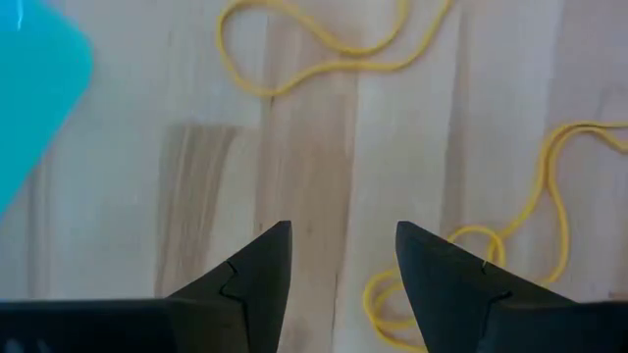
The camera sees the point at (494,162) at a depth of 0.149 m.
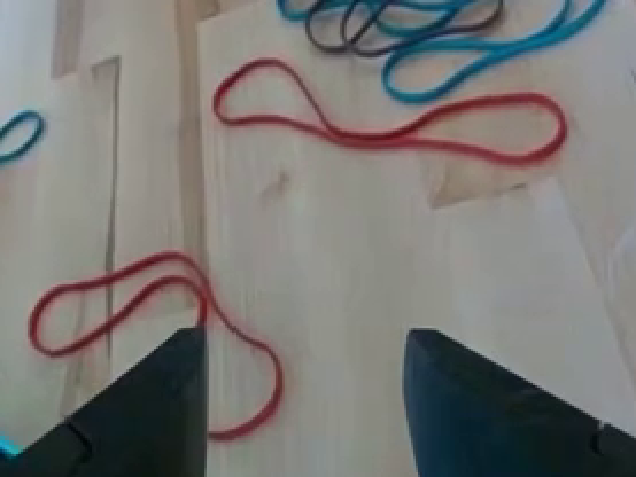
The camera sees the point at (292,127) at a depth of 0.308 m.
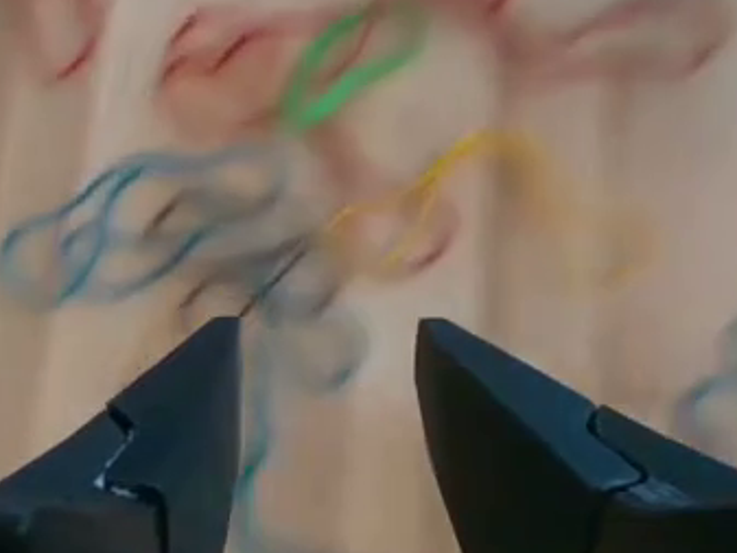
The camera sees the point at (567,431) at a depth of 0.074 m.
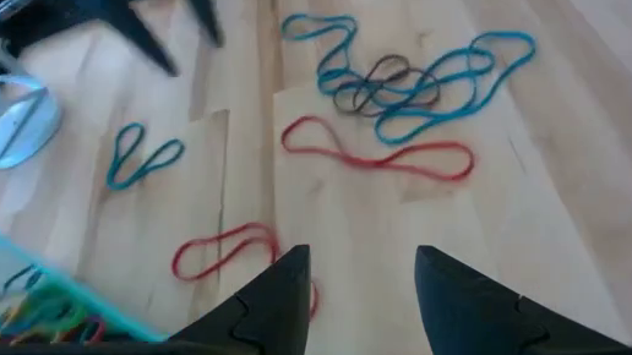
The camera sees the point at (297,165) at a depth of 0.302 m.
